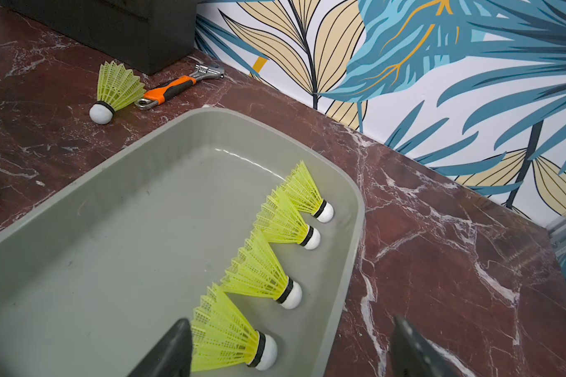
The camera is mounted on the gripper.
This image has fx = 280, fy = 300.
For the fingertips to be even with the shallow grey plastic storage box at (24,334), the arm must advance 0.08m.
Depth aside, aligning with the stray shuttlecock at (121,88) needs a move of 0.25m left and 0.01m up.
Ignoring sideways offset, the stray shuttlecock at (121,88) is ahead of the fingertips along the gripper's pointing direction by 0.34m.
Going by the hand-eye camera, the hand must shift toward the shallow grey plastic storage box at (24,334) down.
